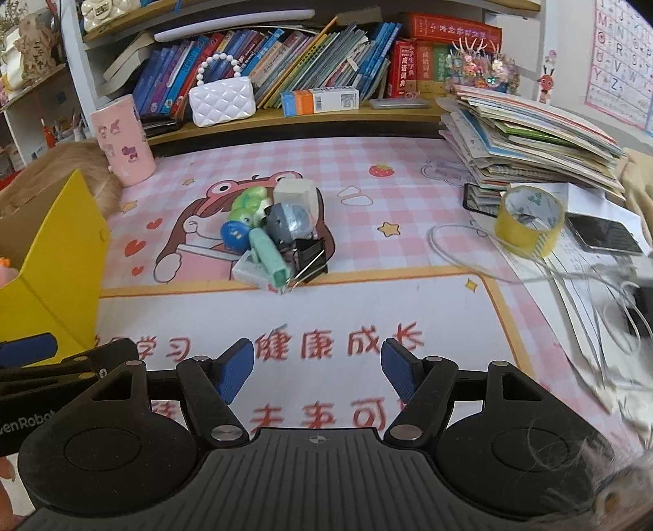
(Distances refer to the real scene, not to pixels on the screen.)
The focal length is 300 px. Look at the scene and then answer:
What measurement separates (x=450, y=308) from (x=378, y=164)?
0.904ft

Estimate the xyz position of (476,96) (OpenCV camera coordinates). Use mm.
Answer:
(227, -247, 335)

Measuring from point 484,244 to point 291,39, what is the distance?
0.513 meters

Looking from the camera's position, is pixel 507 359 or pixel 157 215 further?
pixel 157 215

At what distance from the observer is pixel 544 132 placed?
0.979ft

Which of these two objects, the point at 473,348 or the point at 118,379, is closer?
the point at 118,379

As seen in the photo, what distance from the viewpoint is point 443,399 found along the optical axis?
0.068 metres

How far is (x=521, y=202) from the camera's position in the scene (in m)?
0.313

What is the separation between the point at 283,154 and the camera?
48.6 cm

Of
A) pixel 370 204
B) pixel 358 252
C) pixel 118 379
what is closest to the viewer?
pixel 118 379

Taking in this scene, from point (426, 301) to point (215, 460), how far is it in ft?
0.805

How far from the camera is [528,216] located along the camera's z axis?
0.324 metres

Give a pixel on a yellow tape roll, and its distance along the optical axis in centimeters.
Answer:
(529, 218), 32.3 centimeters

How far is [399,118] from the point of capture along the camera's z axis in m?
0.517

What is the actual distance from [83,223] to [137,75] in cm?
44.1

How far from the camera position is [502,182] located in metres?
0.373

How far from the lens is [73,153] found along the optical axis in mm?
417

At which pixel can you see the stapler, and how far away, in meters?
[269, 261], 0.256 meters

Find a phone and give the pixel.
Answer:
[604, 235]

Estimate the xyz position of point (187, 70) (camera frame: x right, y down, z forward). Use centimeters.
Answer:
(-26.5, -41.7, 49.1)
